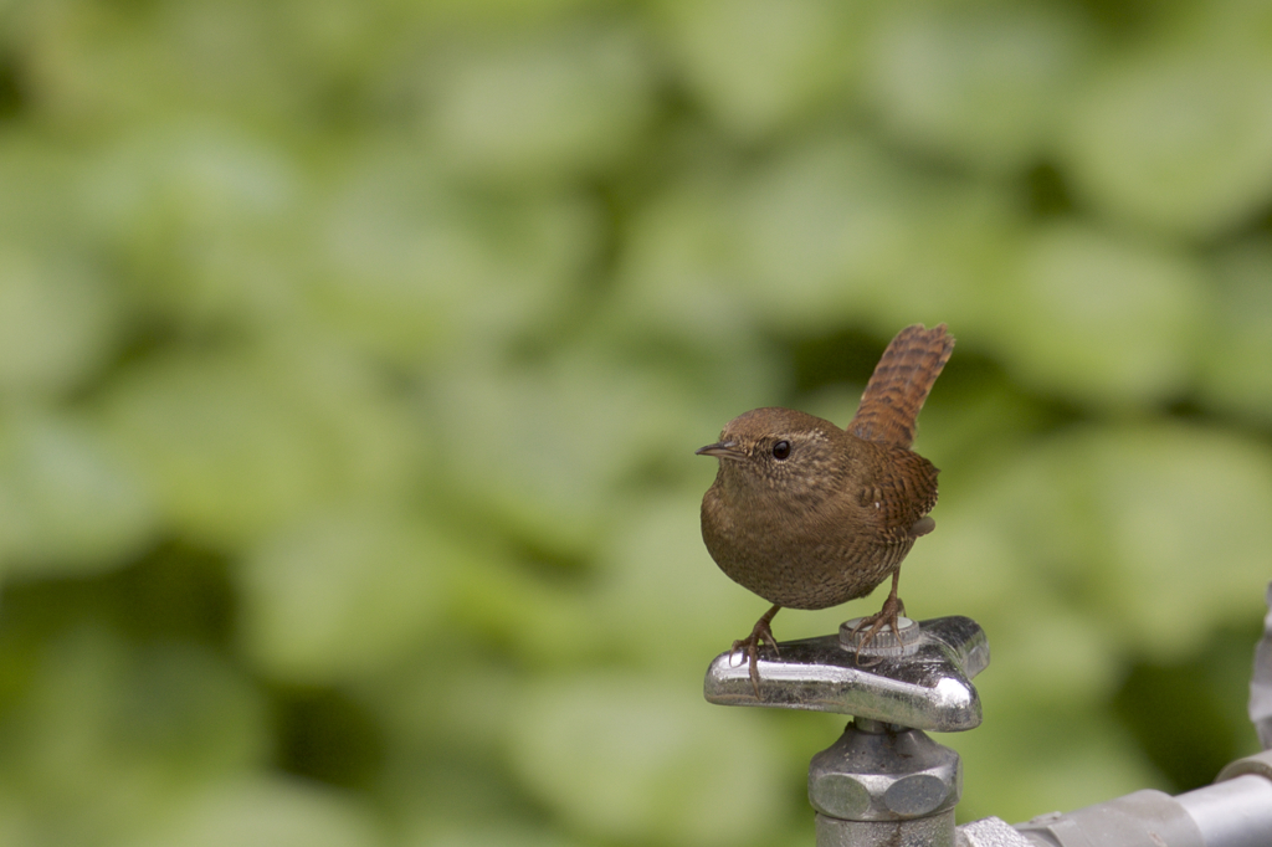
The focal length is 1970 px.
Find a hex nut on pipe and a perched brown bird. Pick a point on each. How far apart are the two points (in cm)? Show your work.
Hex nut on pipe: at (883, 776), depth ≈ 34.5 cm
Perched brown bird: at (827, 493), depth ≈ 36.8 cm
Difference in the image plane ≈ 4.9 cm
Depth difference = 36.8 − 34.5 = 2.3 cm
Distance = √(difference in the image plane² + depth difference²) = √(4.9² + 2.3²) = 5.4 cm
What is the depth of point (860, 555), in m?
0.364
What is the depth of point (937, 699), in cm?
32.7
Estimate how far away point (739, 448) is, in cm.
36.8
